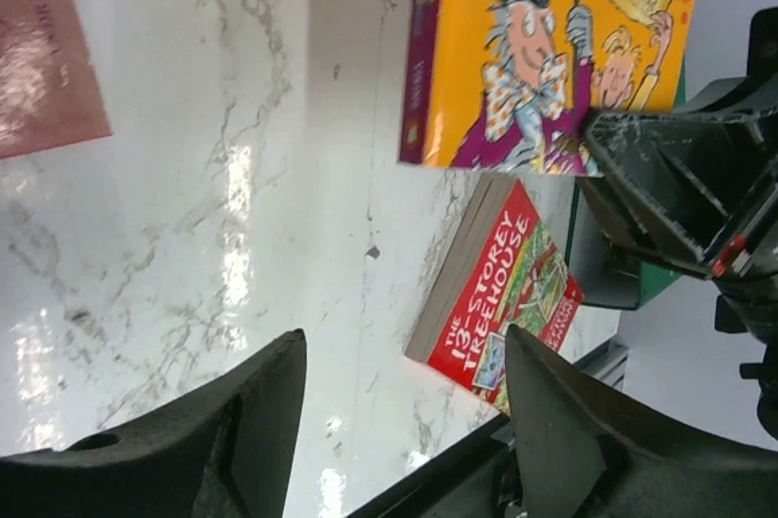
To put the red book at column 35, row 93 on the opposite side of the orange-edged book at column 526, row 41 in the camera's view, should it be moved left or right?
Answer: right
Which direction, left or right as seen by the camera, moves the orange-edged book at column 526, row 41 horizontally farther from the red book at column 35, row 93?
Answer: right
